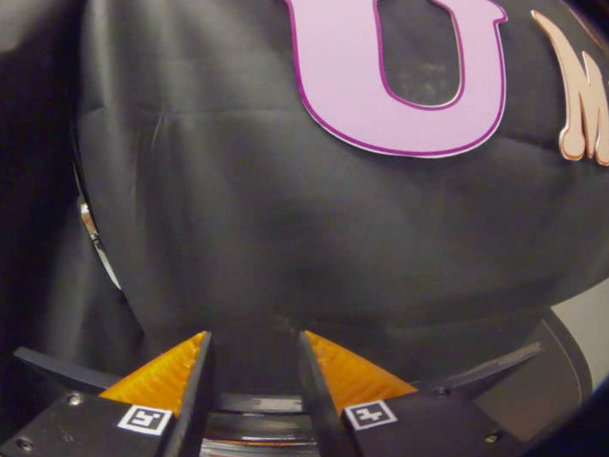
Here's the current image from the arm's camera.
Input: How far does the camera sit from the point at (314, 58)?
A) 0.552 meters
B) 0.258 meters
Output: B
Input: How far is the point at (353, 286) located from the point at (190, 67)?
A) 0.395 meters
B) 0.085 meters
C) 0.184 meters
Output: A
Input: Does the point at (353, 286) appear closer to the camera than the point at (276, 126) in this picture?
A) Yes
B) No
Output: B
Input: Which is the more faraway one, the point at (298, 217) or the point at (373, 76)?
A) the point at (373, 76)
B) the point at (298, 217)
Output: B
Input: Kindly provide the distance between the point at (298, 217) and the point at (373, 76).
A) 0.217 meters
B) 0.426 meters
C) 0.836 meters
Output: A
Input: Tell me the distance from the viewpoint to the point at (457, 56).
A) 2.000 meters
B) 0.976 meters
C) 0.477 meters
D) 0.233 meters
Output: D
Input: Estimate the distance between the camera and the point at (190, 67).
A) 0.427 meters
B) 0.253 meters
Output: B
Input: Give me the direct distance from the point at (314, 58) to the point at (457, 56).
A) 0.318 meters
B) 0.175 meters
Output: B
